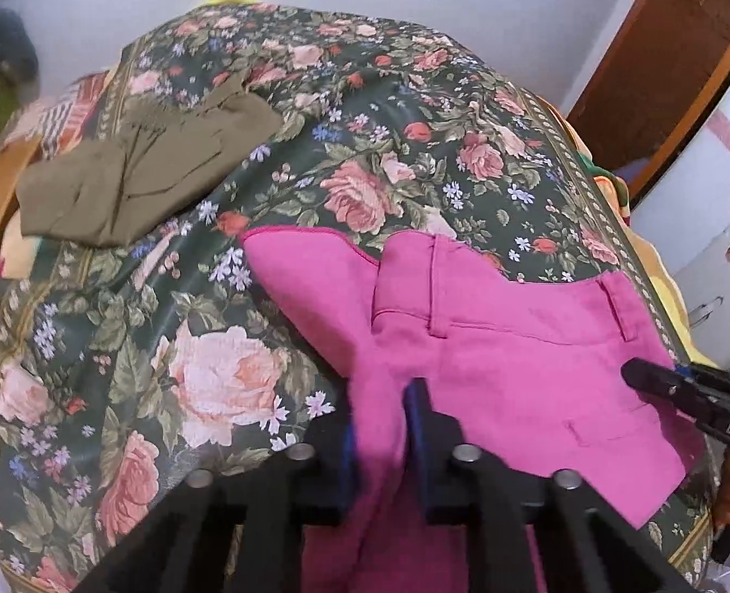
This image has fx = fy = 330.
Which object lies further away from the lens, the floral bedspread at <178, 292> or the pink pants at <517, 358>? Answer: floral bedspread
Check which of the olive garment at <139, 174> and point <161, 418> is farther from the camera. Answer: olive garment at <139, 174>
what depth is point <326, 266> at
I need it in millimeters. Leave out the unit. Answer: 128
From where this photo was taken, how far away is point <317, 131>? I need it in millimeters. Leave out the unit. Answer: 257
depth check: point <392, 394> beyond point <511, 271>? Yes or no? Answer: No.
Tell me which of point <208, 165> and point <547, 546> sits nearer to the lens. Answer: point <547, 546>
